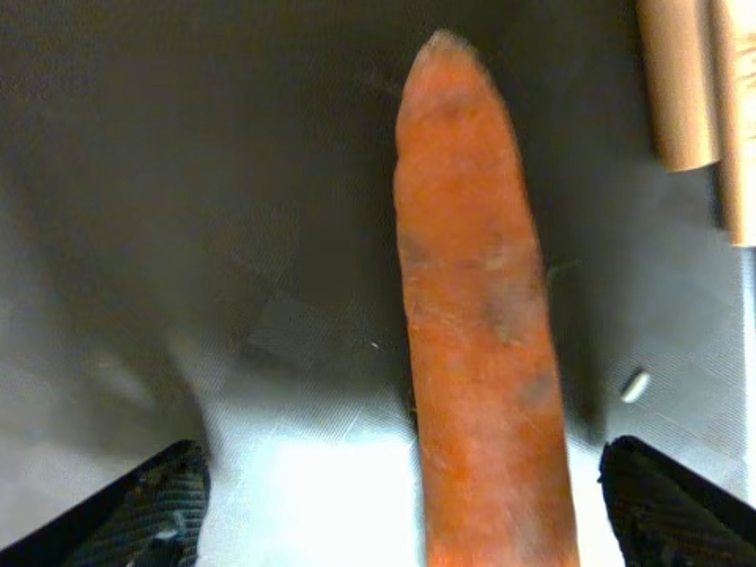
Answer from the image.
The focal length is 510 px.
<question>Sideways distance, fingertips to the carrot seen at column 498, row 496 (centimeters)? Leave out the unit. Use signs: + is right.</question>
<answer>+1.6</answer>
